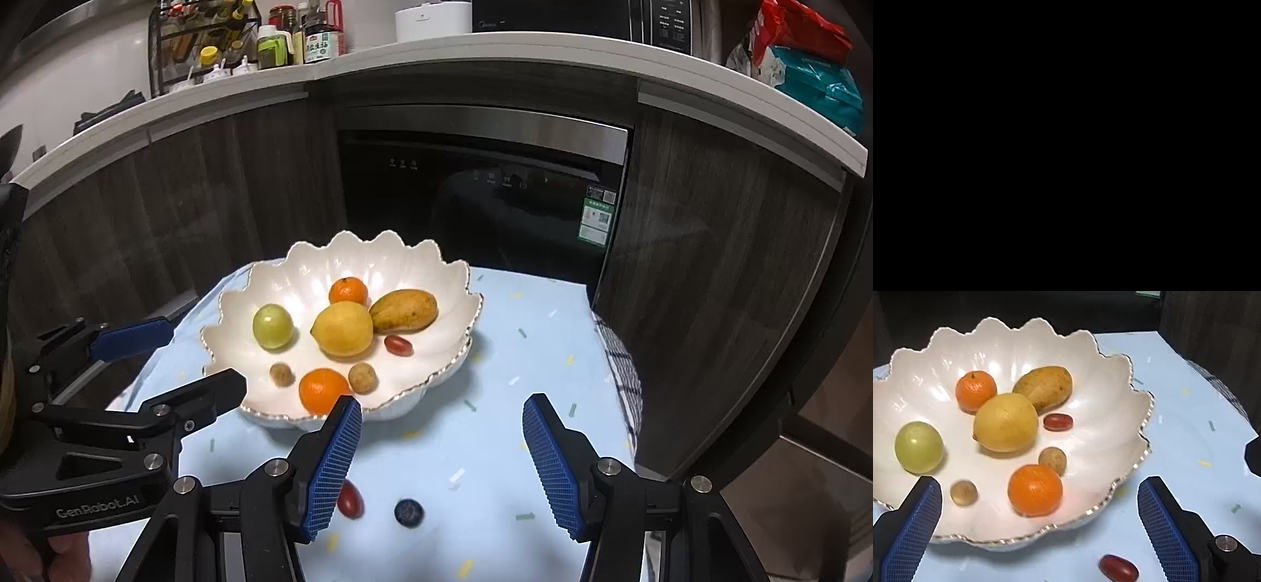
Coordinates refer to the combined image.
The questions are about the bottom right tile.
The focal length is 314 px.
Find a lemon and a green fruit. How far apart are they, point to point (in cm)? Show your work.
Lemon: pixel (1005, 422), depth ≈ 27.8 cm
Green fruit: pixel (919, 448), depth ≈ 26.3 cm
Offset across the image ≈ 8.1 cm
Depth offset = 27.8 − 26.3 = 1.5 cm
Total distance = √(offset across the image² + depth offset²) = √(8.1² + 1.5²) = 8.2 cm
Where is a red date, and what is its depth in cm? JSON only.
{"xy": [1117, 568], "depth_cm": 20.8}
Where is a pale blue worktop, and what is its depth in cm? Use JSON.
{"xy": [1197, 438], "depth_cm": 31.7}
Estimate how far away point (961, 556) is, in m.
0.23
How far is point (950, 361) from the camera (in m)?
0.37
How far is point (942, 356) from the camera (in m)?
0.36
